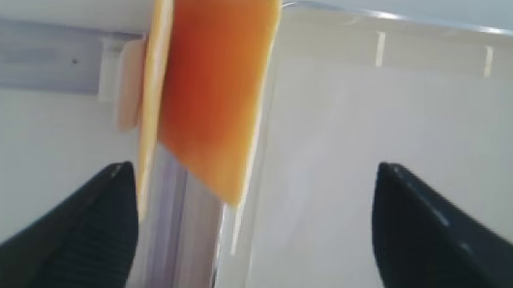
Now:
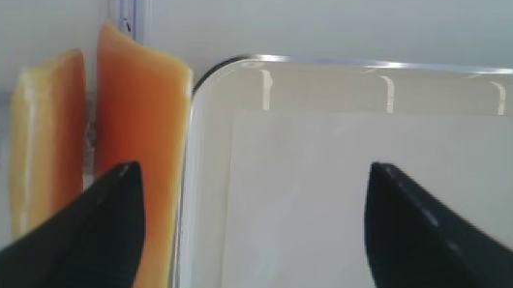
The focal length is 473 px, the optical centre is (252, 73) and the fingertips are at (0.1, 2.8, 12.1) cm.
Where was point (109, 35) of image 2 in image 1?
out of view
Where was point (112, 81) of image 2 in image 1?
[191, 18]
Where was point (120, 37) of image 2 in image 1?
out of view
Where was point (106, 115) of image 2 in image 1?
[180, 49]
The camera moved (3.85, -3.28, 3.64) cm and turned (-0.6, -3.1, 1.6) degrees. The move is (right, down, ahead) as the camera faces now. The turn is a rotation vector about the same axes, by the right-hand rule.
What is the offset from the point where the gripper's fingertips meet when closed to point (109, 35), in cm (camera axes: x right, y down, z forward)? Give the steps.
Match in image 1: out of view, so can't triangulate
Estimated depth ≈ 19.7 cm
Right of the camera = (x − centre x) × depth / focal length = (109 − 252) × 19.7 / 473 = -6.0 cm
Down from the camera = (y − centre y) × depth / focal length = (35 − 73) × 19.7 / 473 = -1.6 cm
From the fingertips = (right, down, depth) − fingertips = (-6.0, -1.6, 19.7) − (0.1, 2.8, 12.1) = (-6.1, -4.4, 7.6) cm
If I closed now, would that point be between the fingertips? no
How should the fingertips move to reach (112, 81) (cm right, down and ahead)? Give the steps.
Match in image 1: (191, 18)
Lens distortion: small
Without the rotation = (191, 18) rotated by (0.6, 3.1, -1.6) degrees = (215, 15)
Disparity in x = 215 − 112 = 103 px
Pixels from centre = 215 − 252 = -37 px
Depth = (focal length × move right − pixels from centre × move ahead) / disparity = (473 × 3.85 − (-37) × 3.64) / 103 = (1821.05 − (-134.68)) / 103 = 1955.73 / 103 = 19.0 cm
Right of the camera = (x − centre x) × depth / focal length = (112 − 252) × 19.0 / 473 = -5.6 cm
Down from the camera = (y − centre y) × depth / focal length = (81 − 73) × 19.0 / 473 = 0.3 cm
From the fingertips = (right, down, depth) − fingertips = (-5.6, 0.3, 19.0) − (0.1, 2.8, 12.1) = (-5.7, -2.5, 6.9) cm
If I closed now, would that point be between the fingertips? no
